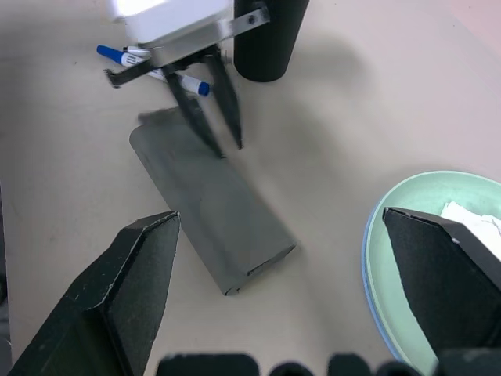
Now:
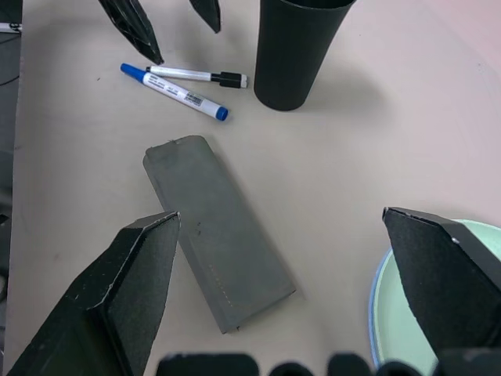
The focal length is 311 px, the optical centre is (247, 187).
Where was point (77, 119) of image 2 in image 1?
[57, 105]
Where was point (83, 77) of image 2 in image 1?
[58, 62]
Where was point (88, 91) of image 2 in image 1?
[66, 76]
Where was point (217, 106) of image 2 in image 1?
[198, 81]
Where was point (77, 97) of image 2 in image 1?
[55, 83]
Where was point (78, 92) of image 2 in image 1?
[56, 78]
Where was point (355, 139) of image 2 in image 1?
[337, 105]
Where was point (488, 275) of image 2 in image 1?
on the gripper
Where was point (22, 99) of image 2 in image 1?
out of view
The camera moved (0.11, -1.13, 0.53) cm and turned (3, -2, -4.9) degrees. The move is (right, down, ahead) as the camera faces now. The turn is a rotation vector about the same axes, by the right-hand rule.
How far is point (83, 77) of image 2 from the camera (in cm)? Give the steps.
Same point in image 1: (58, 62)
Lens distortion: small
Corrected for the turn = (58, 62) rotated by (-3, 2, 4.9) degrees = (86, 68)
Shift in y = 68 - 77 = -9 px, too small to triangulate
Depth ≈ 31.0 cm
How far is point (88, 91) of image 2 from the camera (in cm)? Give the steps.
Same point in image 1: (66, 76)
Lens distortion: small
Corrected for the turn = (66, 76) rotated by (-3, 2, 4.9) degrees = (92, 82)
Shift in y = 82 - 91 = -9 px, too small to triangulate
Depth ≈ 30.2 cm
